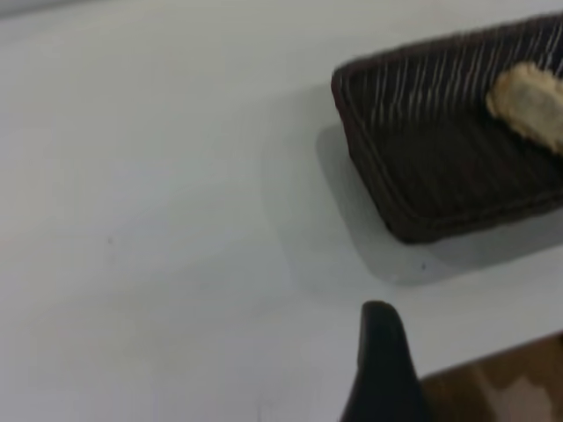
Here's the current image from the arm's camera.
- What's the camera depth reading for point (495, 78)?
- 562 mm.
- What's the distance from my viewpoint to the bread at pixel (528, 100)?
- 526 mm.
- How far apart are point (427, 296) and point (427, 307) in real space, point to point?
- 10 mm.
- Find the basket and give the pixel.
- (413, 168)
